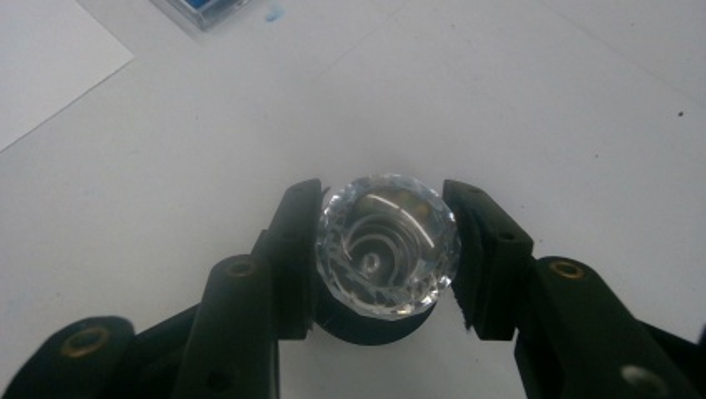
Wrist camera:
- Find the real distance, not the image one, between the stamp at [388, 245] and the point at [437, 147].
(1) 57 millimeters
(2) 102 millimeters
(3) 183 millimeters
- 2
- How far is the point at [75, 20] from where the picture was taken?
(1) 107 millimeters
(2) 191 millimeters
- 2
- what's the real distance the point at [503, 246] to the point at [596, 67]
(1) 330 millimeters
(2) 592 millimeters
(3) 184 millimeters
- 3
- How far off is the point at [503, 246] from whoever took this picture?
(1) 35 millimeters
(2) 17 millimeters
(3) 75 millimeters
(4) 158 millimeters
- 3
